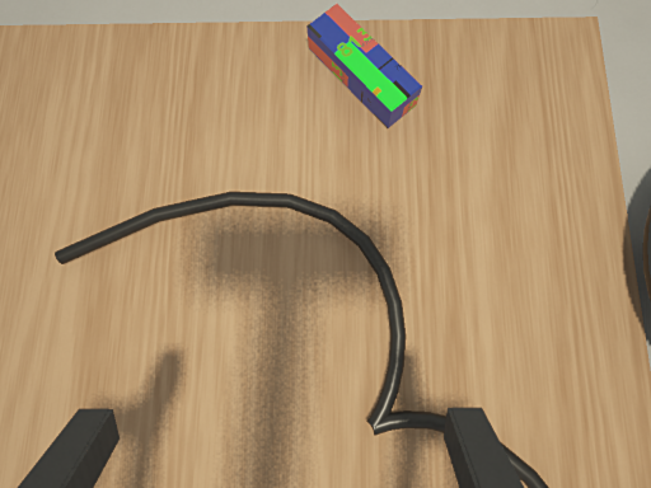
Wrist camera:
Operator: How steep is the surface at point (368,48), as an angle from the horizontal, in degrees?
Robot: 0
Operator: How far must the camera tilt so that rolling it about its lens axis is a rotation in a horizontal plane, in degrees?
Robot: 13
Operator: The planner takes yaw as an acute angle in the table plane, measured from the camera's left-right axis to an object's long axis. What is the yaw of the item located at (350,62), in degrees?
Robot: 49
